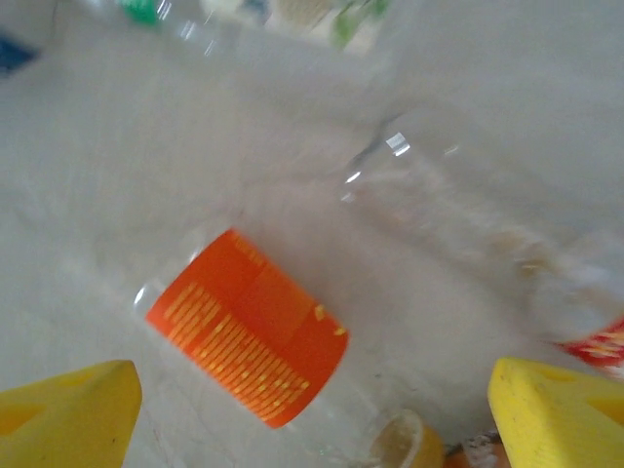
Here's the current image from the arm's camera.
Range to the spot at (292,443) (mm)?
218 millimeters.

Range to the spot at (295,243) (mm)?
214 millimeters.

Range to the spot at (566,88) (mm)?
200 millimeters.

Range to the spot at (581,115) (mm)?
199 millimeters.

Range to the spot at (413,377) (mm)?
211 millimeters.

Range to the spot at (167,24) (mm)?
180 millimeters.

